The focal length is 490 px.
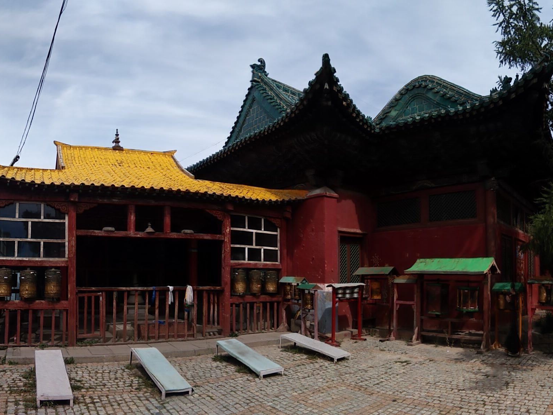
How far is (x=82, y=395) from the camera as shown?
6422 mm

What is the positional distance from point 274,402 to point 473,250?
6.30m

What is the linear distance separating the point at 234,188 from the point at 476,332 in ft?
19.7

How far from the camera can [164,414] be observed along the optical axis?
5891mm

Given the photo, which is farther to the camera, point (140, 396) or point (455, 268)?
point (455, 268)

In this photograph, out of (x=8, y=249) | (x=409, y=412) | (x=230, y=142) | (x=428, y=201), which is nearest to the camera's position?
(x=409, y=412)

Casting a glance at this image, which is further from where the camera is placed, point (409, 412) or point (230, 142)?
point (230, 142)

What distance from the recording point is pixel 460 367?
26.1 feet

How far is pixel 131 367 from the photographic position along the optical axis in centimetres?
785

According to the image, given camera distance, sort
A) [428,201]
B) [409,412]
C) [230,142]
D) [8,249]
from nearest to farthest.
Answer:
[409,412], [8,249], [428,201], [230,142]

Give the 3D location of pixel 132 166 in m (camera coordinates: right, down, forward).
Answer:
(-3.95, -1.13, 13.61)

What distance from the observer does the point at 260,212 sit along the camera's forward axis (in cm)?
1128

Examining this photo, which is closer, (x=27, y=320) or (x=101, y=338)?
(x=101, y=338)

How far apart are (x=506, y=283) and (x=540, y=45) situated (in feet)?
18.2

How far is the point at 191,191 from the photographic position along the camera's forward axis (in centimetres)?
983

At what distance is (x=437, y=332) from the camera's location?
9982 mm

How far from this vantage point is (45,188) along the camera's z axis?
29.0 feet

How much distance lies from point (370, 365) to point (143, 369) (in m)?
3.72

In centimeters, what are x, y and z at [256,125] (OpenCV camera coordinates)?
(-63, -257, 1533)

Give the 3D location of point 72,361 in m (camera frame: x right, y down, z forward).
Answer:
(-3.27, 2.47, 7.97)

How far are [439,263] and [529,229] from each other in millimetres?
3183

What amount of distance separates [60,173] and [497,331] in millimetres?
9067

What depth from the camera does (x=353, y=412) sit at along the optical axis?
19.5 feet
